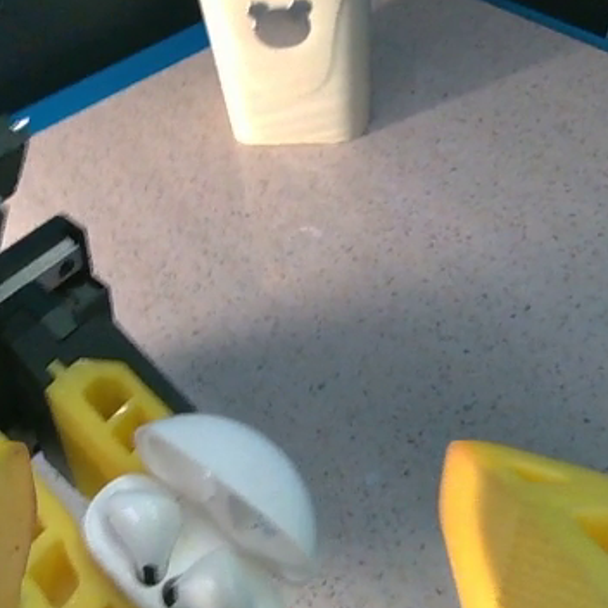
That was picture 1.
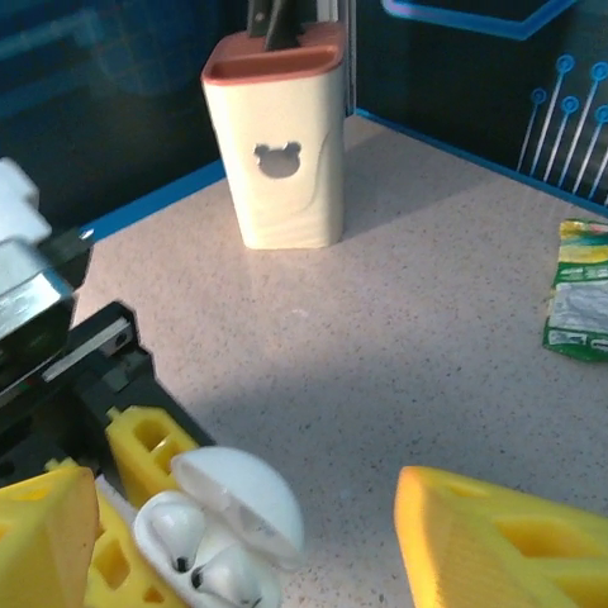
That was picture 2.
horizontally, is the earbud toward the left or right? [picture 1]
Left
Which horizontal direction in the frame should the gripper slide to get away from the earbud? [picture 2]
Right
